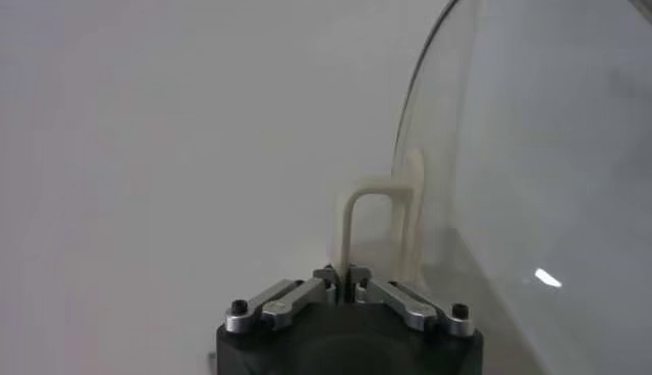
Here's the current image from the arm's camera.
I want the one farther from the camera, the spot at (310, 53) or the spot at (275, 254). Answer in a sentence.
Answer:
From the camera's viewpoint, the farther of the spot at (310, 53) and the spot at (275, 254) is the spot at (275, 254).
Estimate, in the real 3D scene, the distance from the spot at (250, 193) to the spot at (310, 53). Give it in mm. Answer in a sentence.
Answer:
Measured point to point, the spot at (250, 193) and the spot at (310, 53) are 238 mm apart.
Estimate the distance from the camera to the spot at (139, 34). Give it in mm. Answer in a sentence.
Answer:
The distance from the camera to the spot at (139, 34) is 450 mm.
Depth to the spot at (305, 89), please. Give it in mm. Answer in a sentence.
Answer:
In camera coordinates, the spot at (305, 89) has a depth of 489 mm.
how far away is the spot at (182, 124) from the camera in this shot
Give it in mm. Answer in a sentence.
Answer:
The distance from the camera to the spot at (182, 124) is 509 mm.
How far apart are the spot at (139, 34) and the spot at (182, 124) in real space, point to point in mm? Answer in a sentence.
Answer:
A string stretched from the spot at (139, 34) to the spot at (182, 124) would measure 131 mm.
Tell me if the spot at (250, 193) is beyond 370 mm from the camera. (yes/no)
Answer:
yes
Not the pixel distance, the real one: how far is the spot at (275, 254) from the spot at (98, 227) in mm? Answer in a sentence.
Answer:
The Euclidean distance from the spot at (275, 254) to the spot at (98, 227) measures 303 mm.
